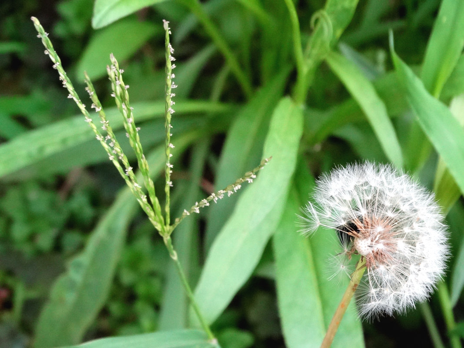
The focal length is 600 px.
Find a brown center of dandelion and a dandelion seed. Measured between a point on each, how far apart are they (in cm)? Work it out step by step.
Brown center of dandelion: at (373, 239), depth ≈ 15.6 cm
Dandelion seed: at (382, 233), depth ≈ 15.8 cm
Gap across the image ≈ 0.3 cm
Depth gap = 15.8 − 15.6 = 0.2 cm
Distance = √(gap across the image² + depth gap²) = √(0.3² + 0.2²) = 0.4 cm
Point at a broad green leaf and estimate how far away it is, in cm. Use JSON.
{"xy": [252, 216], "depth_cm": 20.2}
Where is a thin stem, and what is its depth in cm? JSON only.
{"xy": [167, 121], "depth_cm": 14.9}
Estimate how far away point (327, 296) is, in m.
0.201
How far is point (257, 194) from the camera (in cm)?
20.2
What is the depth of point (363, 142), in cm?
26.2
